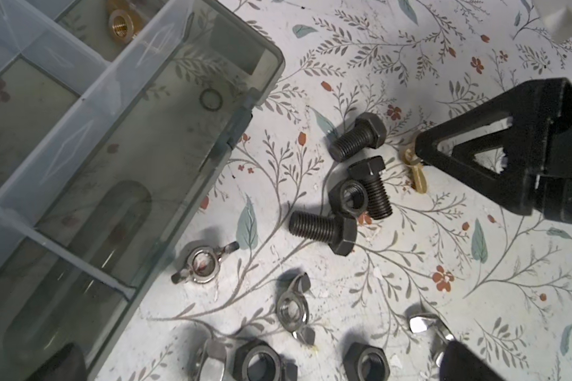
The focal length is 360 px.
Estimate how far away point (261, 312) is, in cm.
21.1
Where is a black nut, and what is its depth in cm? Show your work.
Position in the image: (366, 365)
Edges: (343, 361), (389, 374)
Apparent size = sqrt((389 - 343)**2 + (374 - 361)**2) = 48 px
Actual size ~ 2.8 cm
Depth = focal length * actual size / apparent size = 360 * 2.8 / 48 = 21.0 cm
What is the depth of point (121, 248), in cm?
19.4
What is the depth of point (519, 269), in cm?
29.0
